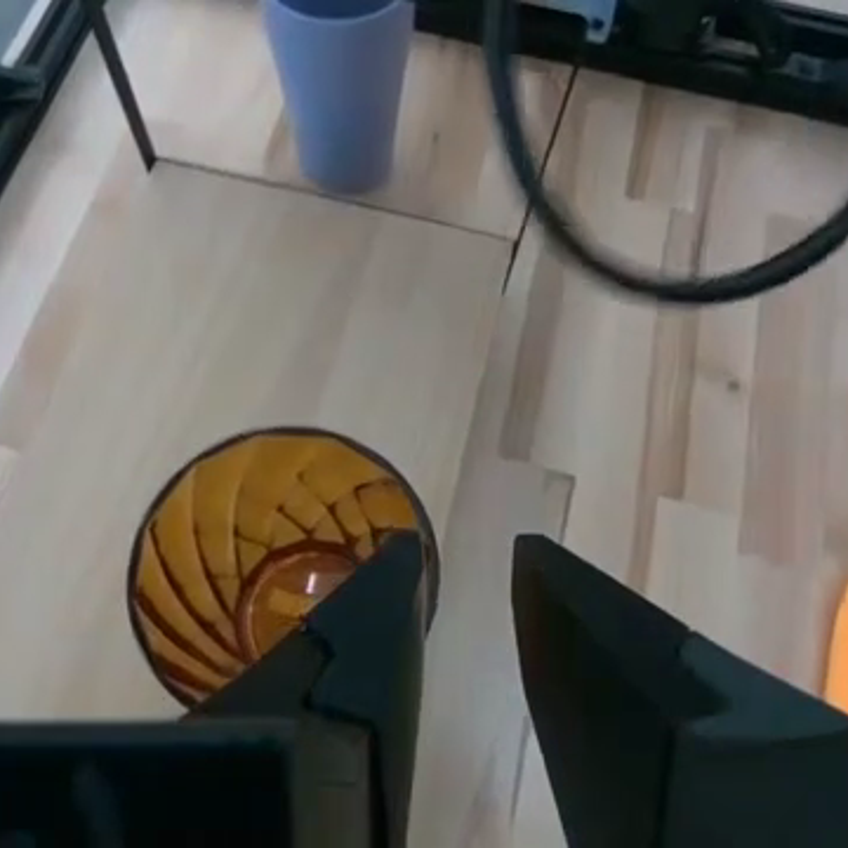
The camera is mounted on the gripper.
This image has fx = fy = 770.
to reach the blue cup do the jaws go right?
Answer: no
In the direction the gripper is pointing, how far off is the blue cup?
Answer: That'd be 294mm.
